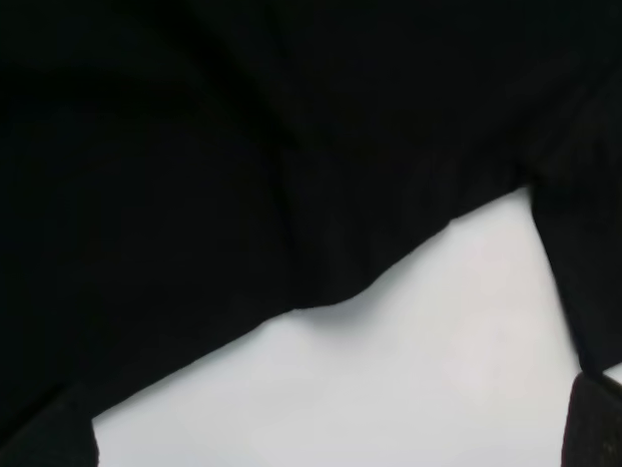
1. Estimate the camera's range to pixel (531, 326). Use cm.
21.1 centimeters
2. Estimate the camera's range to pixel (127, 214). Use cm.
18.2 centimeters
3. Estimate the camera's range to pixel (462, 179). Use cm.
19.8 centimeters
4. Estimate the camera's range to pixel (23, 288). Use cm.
18.3 centimeters
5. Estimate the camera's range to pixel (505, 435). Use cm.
22.2 centimeters
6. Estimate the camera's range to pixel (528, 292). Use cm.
20.7 centimeters
